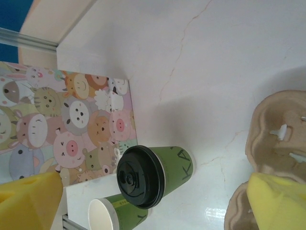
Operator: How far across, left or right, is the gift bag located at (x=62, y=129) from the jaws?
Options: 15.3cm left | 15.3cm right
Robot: 15.3cm left
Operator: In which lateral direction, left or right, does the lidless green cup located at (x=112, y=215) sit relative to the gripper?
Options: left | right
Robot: left
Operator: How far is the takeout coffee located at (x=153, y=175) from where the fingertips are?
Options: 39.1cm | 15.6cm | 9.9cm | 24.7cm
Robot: 15.6cm
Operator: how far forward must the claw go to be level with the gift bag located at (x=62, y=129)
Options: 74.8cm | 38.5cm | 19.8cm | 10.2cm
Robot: 19.8cm
